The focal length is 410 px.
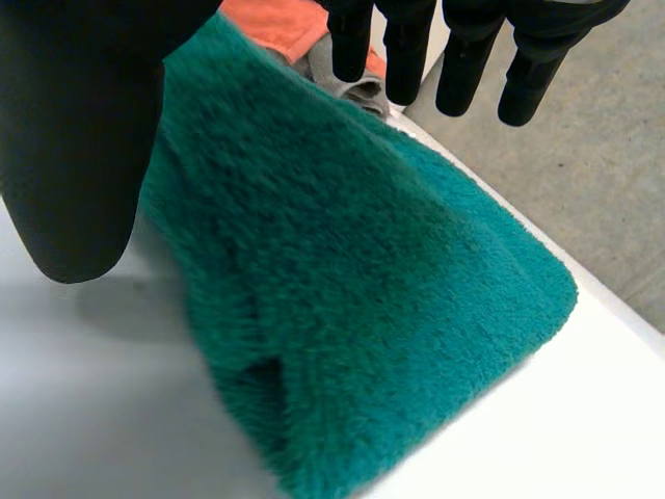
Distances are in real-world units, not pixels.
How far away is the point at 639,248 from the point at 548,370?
0.480 metres

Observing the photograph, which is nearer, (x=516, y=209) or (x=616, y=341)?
(x=616, y=341)

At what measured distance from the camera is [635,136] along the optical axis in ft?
1.984

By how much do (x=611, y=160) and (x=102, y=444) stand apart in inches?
29.13

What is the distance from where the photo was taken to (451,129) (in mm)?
839

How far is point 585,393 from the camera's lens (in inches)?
9.53

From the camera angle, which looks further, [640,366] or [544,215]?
[544,215]

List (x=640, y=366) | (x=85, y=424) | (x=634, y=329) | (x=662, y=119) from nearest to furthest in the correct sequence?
(x=85, y=424) → (x=640, y=366) → (x=634, y=329) → (x=662, y=119)

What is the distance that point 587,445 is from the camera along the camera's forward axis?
0.196 metres

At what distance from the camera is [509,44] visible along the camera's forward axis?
76.4 centimetres

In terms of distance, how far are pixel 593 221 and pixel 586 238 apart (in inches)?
1.09

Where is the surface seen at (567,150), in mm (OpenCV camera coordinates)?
(395, -159, 672)

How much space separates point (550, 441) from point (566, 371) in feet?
0.278

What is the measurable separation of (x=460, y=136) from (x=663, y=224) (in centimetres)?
37.6

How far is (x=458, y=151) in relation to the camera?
82.2cm

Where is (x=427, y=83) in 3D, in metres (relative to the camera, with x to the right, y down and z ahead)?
(0.216, -0.355, 0.893)

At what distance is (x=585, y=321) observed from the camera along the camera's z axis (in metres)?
0.365

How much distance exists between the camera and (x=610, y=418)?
0.233 metres

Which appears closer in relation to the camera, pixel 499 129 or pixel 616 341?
pixel 616 341

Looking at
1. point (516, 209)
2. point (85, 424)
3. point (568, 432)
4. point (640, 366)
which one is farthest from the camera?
point (516, 209)

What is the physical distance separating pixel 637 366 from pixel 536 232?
340mm

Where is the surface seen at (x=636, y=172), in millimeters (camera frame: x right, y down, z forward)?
(455, -110, 599)

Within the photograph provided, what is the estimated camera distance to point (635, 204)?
1.956ft
